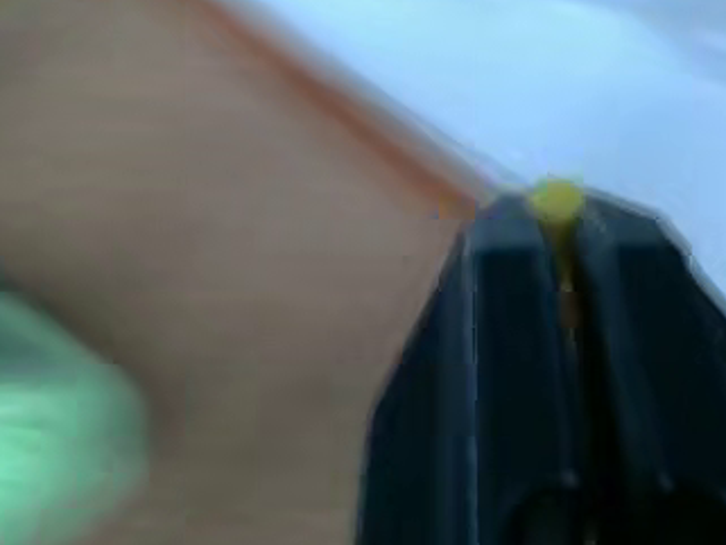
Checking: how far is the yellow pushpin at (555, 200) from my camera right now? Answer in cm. 9.2 centimeters
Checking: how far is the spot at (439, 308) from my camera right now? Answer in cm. 7.6 centimeters
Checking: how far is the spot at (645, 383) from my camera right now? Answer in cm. 6.4 centimeters
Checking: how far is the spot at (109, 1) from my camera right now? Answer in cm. 32.7 centimeters
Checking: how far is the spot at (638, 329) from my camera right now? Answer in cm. 6.8 centimeters
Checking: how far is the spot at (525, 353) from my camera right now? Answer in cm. 6.7 centimeters
